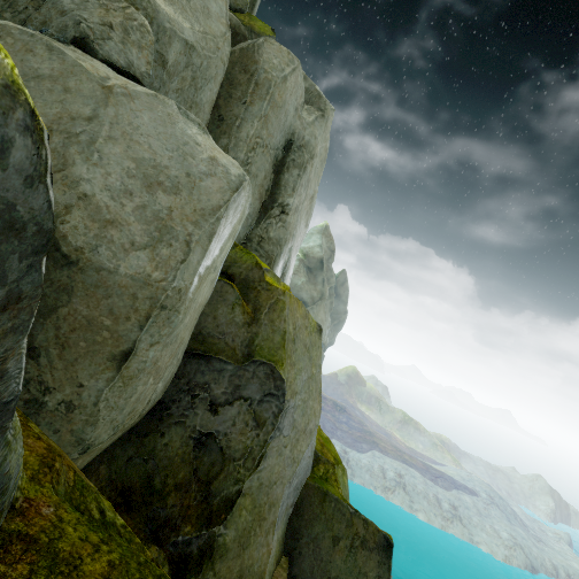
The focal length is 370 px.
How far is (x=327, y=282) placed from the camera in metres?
66.3

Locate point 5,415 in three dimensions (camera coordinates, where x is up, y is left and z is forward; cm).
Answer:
(-71, 160, 206)

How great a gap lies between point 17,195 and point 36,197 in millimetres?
69

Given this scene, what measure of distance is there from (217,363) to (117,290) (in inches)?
161

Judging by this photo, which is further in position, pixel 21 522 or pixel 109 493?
pixel 109 493

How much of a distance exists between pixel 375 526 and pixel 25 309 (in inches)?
486

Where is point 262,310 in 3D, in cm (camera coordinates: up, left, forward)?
(-54, 68, 917)

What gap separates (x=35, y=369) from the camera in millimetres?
4477

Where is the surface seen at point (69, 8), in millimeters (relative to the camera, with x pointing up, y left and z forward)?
(4065, 3189, 5331)

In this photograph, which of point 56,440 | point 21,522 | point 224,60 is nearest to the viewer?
point 21,522

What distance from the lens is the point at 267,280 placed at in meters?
9.90

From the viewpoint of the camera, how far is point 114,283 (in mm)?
4502

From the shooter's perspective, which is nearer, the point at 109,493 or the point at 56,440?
the point at 56,440

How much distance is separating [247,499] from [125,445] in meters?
2.84

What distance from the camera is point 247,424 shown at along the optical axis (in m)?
8.47

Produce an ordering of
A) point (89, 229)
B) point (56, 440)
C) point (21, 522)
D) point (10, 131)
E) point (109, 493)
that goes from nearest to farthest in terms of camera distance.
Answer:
point (10, 131), point (21, 522), point (89, 229), point (56, 440), point (109, 493)

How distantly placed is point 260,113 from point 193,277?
743 centimetres

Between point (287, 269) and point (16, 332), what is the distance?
13575 mm

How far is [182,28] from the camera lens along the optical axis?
7.10 meters

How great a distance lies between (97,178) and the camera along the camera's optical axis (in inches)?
176

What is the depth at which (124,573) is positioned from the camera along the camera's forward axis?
98.6 inches

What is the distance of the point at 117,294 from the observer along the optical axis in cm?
454

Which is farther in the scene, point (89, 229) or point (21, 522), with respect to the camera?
point (89, 229)
